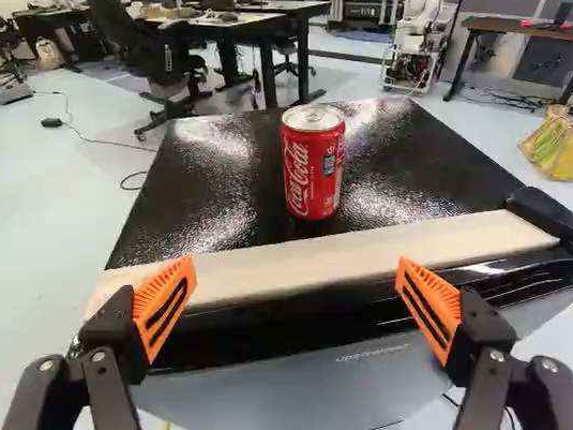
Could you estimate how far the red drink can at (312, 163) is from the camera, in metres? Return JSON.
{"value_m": 0.221}
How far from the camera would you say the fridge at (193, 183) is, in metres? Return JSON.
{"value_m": 0.339}
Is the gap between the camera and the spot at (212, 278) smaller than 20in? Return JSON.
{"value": true}
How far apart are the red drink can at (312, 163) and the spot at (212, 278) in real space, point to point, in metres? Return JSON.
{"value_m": 0.134}
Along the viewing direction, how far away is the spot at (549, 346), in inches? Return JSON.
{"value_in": 33.9}
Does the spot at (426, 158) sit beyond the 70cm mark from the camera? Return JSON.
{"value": false}
